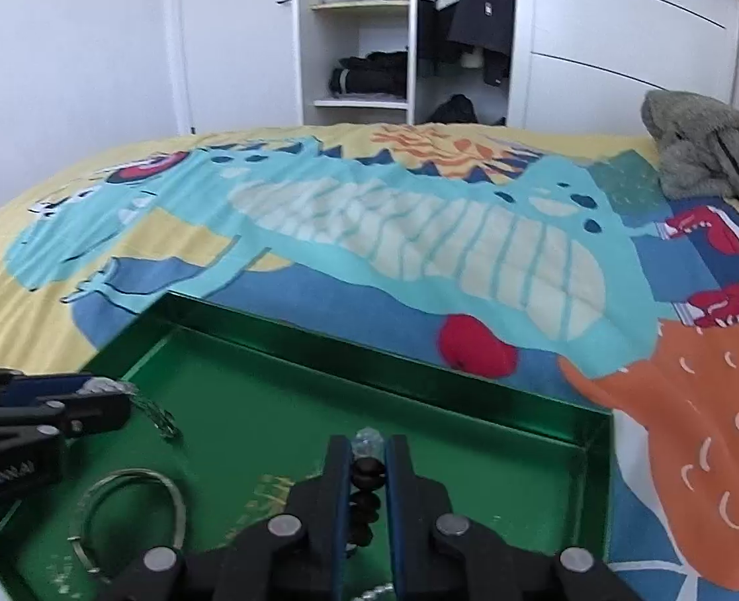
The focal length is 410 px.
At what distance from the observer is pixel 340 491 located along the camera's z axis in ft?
0.28

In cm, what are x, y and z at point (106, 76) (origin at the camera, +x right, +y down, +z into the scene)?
(-133.6, -119.4, 153.0)

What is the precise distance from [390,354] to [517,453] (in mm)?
88

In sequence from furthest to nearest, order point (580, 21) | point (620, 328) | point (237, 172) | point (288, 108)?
point (288, 108) > point (580, 21) > point (237, 172) > point (620, 328)

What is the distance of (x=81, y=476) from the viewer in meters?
0.18

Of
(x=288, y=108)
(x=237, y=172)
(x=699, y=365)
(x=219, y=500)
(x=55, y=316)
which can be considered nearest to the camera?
(x=219, y=500)

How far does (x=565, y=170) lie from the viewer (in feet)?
1.94

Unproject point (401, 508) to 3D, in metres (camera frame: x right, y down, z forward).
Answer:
(0.007, 0.044, 0.078)

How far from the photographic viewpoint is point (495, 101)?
53.02 inches

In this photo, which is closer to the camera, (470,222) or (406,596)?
(406,596)

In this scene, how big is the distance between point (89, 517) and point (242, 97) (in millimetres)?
2203

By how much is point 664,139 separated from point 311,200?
57.6 cm

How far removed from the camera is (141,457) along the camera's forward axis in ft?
0.63

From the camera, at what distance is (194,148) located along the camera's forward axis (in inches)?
28.86

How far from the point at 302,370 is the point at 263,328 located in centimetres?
3.5

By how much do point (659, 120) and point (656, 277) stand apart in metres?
0.42

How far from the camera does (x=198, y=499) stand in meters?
0.17

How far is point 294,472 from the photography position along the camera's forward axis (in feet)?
0.62

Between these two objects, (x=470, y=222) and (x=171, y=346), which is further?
(x=470, y=222)

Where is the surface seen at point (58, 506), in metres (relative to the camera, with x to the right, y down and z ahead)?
(-0.178, 0.111, 0.157)

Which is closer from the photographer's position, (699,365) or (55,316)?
(699,365)

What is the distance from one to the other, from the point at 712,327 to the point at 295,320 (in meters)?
0.33

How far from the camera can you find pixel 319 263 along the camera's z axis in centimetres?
33.9
